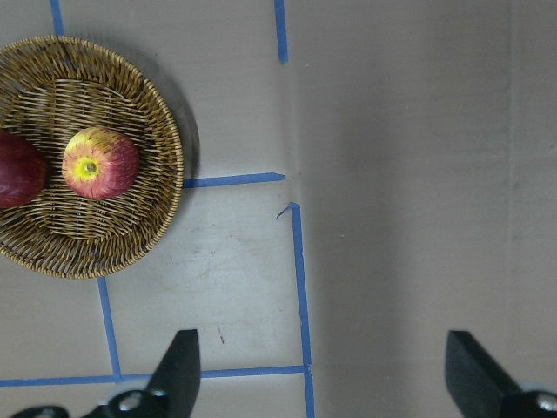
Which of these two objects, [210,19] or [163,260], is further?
[163,260]

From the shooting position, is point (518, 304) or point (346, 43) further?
point (518, 304)

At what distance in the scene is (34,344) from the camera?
0.48 metres

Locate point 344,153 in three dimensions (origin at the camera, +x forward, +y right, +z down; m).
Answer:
(0.437, 0.067, -0.059)

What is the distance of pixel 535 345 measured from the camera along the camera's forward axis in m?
0.47

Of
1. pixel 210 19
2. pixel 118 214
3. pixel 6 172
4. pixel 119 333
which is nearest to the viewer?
pixel 6 172

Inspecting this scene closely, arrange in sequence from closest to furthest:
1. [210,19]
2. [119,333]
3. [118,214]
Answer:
[210,19] < [118,214] < [119,333]

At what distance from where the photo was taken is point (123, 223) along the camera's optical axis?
0.45m

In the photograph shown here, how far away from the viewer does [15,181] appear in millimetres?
390

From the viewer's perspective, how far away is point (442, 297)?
0.46 m

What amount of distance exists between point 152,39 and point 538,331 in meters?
0.54

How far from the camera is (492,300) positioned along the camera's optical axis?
459 mm

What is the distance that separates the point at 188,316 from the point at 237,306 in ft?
0.19

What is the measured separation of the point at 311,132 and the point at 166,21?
191 mm

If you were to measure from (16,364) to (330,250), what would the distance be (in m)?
0.41

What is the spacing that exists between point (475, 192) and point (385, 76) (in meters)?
0.16

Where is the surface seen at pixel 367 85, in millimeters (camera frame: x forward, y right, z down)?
(425, 90, -129)

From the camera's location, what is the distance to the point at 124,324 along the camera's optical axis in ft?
1.56

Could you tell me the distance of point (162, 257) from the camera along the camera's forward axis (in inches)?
18.17

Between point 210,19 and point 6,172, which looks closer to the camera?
point 6,172

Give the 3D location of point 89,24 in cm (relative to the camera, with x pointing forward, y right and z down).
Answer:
(42.3, -20.4, -19.4)

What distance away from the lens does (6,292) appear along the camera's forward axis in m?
0.47

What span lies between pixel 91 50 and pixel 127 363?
35.4 centimetres
